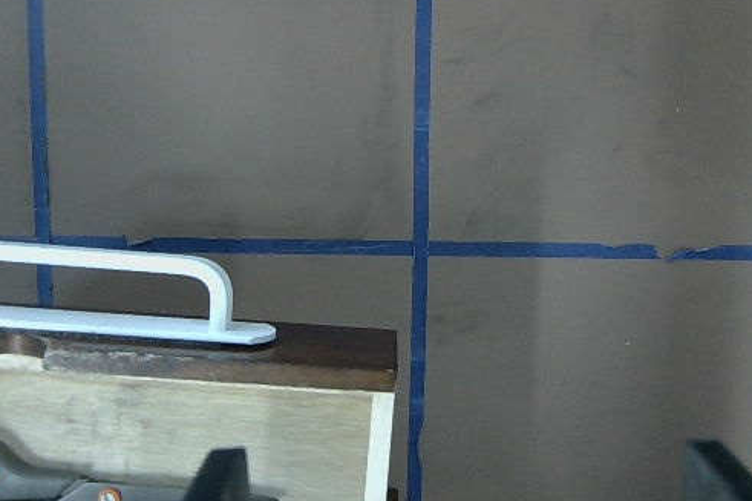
Laterally, the handle @ (98, 258) lies away from the gripper tips by 146 mm left.
The fingertips would draw level with the scissors @ (8, 498) after a forward move of 172 mm.
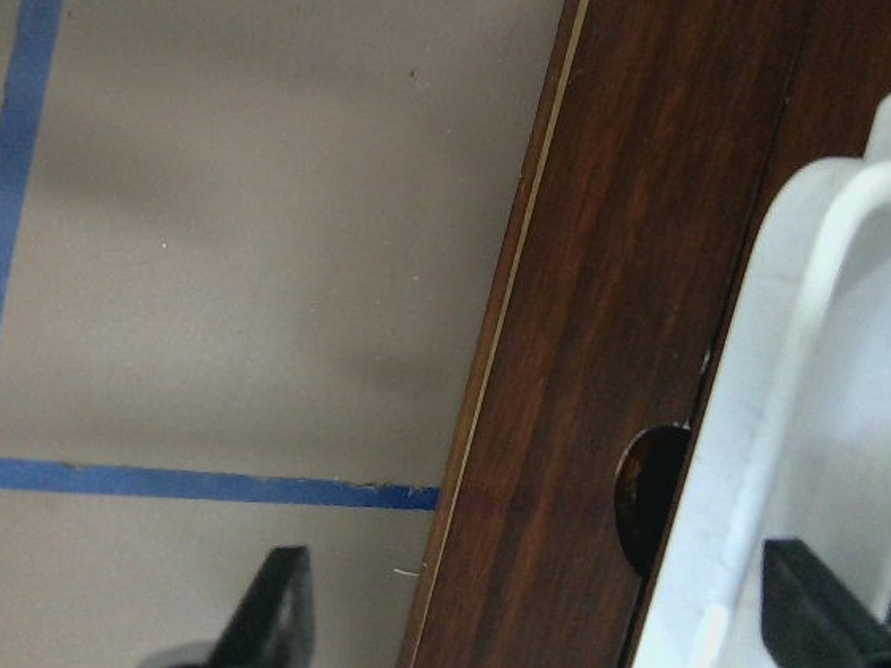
Laterally, the white bar handle lies away from the gripper tips by 51 mm right.
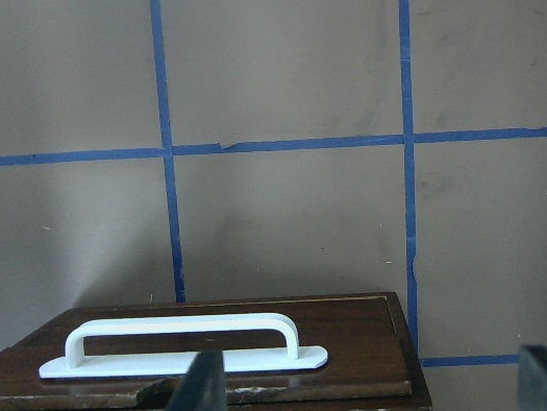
Laterally, the handle @ (180, 322) lies away from the gripper tips by 119 mm left.
